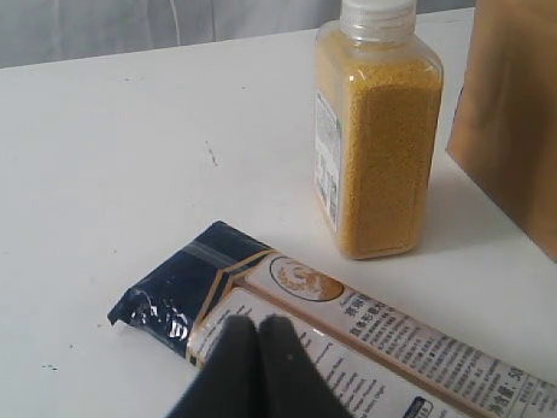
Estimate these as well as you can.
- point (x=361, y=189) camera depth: 0.341m
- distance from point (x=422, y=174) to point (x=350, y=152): 0.046m
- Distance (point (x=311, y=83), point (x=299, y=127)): 0.092m
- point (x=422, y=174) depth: 0.341m
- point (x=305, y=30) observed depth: 0.775m
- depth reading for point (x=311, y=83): 0.596m
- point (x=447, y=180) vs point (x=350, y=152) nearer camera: Point (x=350, y=152)
